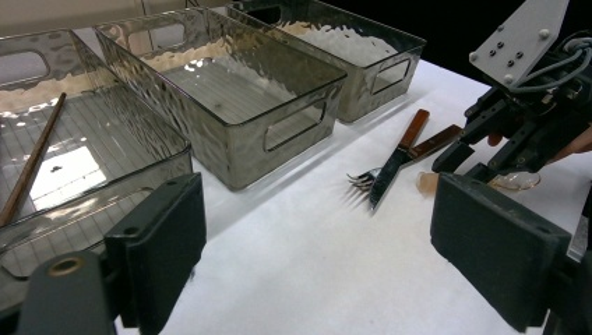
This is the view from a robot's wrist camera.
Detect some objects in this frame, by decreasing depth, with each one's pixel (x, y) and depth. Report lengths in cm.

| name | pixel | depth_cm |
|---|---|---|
| clear gray plastic bin | [247, 102] | 39.3 |
| clear gray plastic bin | [360, 83] | 34.1 |
| knife with wooden handle | [400, 157] | 33.3 |
| clear gray plastic bin | [106, 152] | 30.0 |
| brown wooden chopstick | [21, 189] | 25.4 |

